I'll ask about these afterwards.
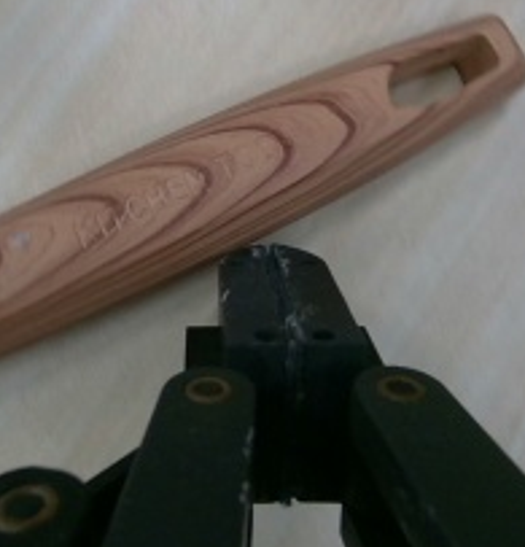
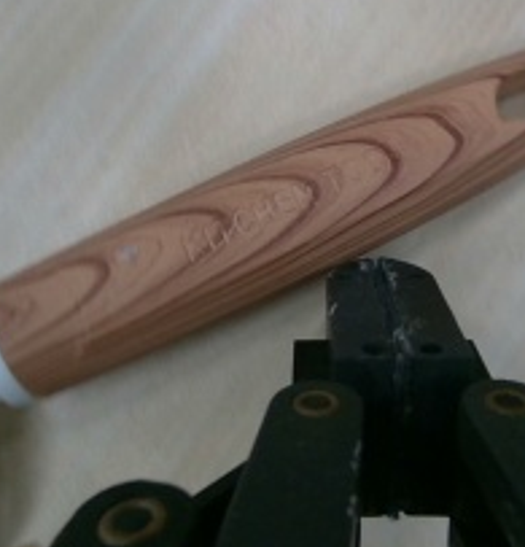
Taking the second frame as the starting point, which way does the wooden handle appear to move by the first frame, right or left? left
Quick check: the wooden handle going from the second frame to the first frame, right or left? left
